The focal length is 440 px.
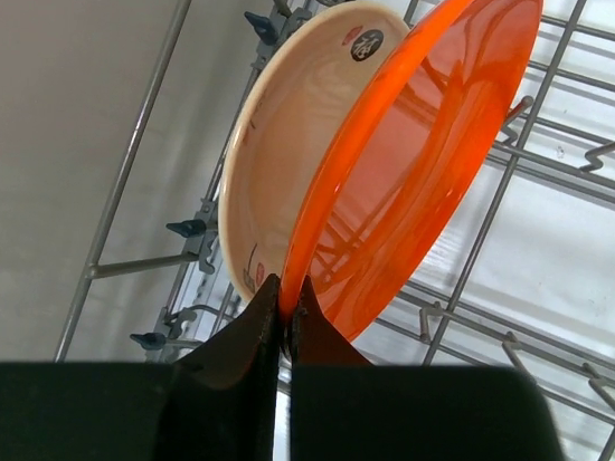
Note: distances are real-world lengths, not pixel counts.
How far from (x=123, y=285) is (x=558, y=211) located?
30.0 cm

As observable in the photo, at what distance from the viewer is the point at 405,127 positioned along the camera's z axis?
0.170 metres

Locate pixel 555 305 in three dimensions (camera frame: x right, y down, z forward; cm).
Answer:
(15.3, 4.6, 27.0)

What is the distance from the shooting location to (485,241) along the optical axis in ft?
0.906

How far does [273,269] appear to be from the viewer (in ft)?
0.694

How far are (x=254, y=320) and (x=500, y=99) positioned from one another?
155 millimetres

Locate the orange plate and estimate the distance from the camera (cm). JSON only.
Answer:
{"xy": [418, 161], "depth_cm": 19.2}

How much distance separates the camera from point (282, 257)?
0.215 m

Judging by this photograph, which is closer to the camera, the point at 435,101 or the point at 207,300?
the point at 435,101

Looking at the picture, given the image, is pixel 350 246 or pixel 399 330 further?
pixel 399 330

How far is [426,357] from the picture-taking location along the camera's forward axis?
0.279 meters

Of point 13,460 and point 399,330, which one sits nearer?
point 13,460

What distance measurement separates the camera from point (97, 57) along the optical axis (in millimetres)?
223

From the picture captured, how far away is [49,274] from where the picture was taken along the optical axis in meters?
0.248

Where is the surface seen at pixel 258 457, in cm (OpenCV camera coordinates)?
(-0.7, 3.4, 6.5)

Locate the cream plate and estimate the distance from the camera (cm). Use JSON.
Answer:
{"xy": [284, 152], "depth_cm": 19.1}

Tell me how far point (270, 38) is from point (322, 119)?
4.8cm

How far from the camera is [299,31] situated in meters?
0.156

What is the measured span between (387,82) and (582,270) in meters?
0.234
